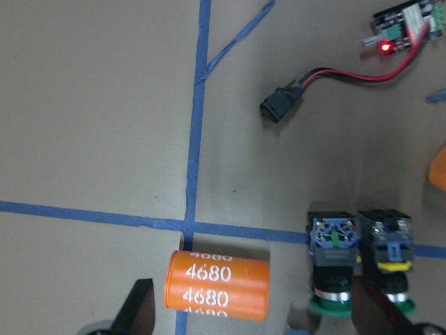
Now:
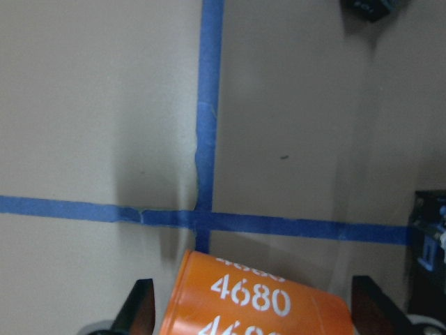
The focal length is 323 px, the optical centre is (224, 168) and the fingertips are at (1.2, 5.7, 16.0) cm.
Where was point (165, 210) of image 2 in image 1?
[168, 220]
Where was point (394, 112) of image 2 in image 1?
[291, 167]
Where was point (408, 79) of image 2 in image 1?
[296, 151]
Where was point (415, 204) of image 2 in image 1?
[307, 219]
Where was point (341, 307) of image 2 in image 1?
[262, 269]
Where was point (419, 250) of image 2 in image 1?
[309, 245]
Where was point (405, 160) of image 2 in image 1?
[300, 194]
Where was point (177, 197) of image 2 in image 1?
[175, 212]
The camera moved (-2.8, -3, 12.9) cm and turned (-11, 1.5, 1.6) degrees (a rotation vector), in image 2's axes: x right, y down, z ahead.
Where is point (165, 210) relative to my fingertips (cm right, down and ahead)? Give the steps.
In image 1: (168, 220)
Lens distortion: small
With the camera's turn undone = (168, 220) rotated by (11, -1.5, -1.6) degrees = (161, 159)
Disparity in y = 159 - 210 = -51 px
Pixels from centre = 159 - 168 = -9 px
Depth = (focal length · move down - pixels from centre · move ahead) / disparity = (323 · (-3) - (-9) · 12.9) / (-51) = (-969 - (-116.1)) / (-51) = -852.9 / (-51) = 16.7 cm
Right of the camera = (x - centre x) · depth / focal length = (165 - 224) · 16.7 / 323 = -3.1 cm
Down from the camera = (y - centre y) · depth / focal length = (210 - 168) · 16.7 / 323 = 2.2 cm
From the fingertips = (right, down, depth) - fingertips = (-3.1, 2.2, 16.7) - (1.2, 5.7, 16.0) = (-4.3, -3.5, 0.7) cm
Between the fingers? no
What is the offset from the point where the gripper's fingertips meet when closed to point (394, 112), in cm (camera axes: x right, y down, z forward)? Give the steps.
In image 1: (291, 167)
Lens distortion: small
With the camera's turn undone = (291, 167) rotated by (11, -1.5, -1.6) degrees = (283, 103)
Disparity in x = 283 - 394 = -111 px
Pixels from centre = 283 - 224 = 59 px
Depth = (focal length · move right - pixels from centre · move ahead) / disparity = (323 · (-2.8) - 59 · 12.9) / (-111) = (-904.4 - 761.1) / (-111) = -1665.5 / (-111) = 15.0 cm
Right of the camera = (x - centre x) · depth / focal length = (394 - 224) · 15.0 / 323 = 7.9 cm
Down from the camera = (y - centre y) · depth / focal length = (112 - 168) · 15.0 / 323 = -2.6 cm
From the fingertips = (right, down, depth) - fingertips = (7.9, -2.6, 15.0) - (1.2, 5.7, 16.0) = (6.7, -8.3, -1.0) cm
Between the fingers? no
